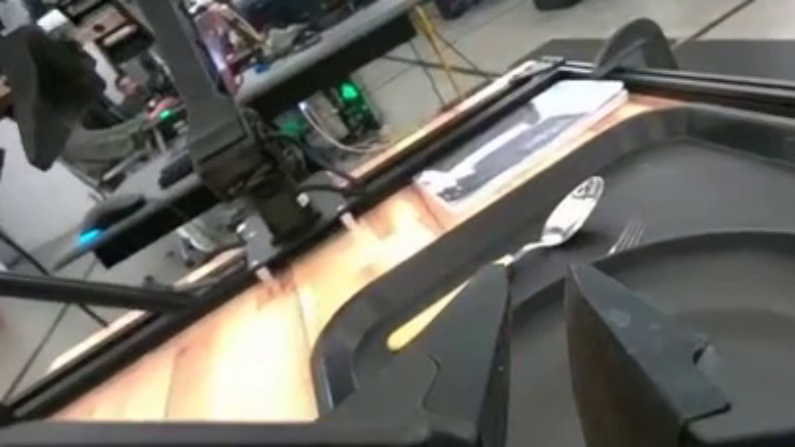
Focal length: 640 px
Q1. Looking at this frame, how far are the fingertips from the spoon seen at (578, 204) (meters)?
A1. 0.408 m

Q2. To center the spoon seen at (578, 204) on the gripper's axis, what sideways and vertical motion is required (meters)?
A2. 0.065 m to the right and 0.145 m down

